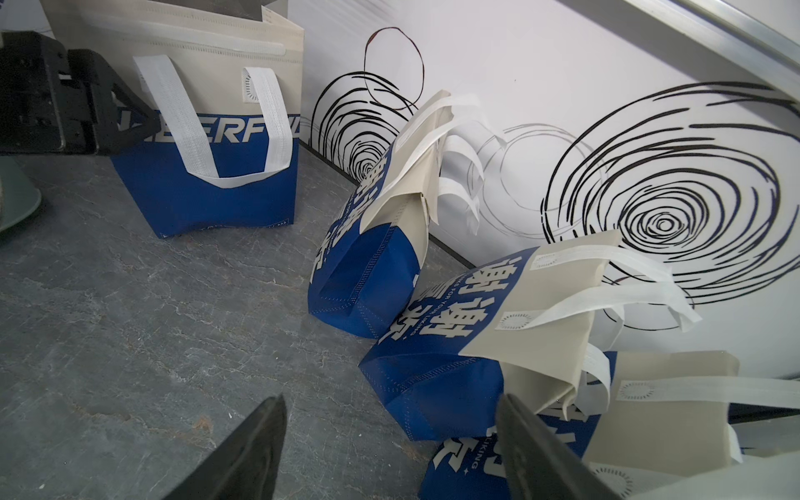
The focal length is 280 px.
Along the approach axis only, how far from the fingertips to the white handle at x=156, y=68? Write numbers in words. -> Twenty-one centimetres
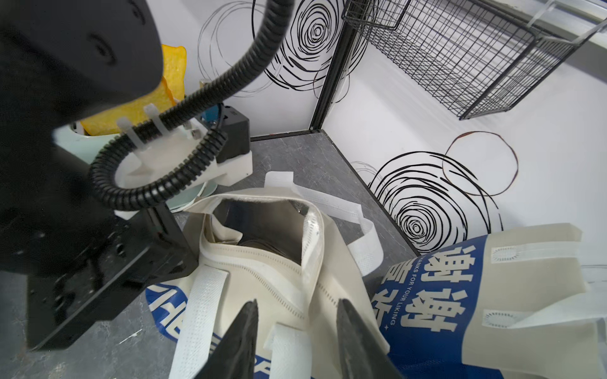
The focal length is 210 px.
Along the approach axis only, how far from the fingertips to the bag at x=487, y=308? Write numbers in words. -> Eight centimetres
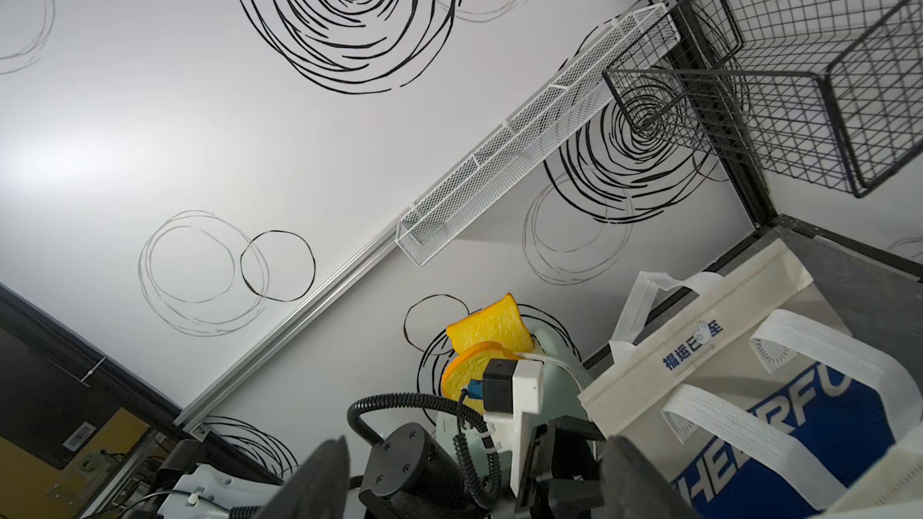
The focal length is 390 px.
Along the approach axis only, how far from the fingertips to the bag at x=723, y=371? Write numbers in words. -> Sixteen centimetres
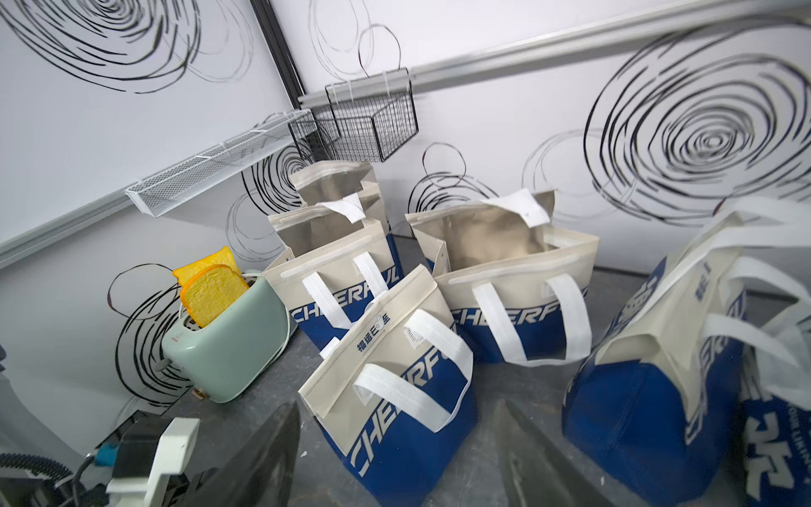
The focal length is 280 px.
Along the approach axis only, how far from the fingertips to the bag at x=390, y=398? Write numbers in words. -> Thirteen centimetres
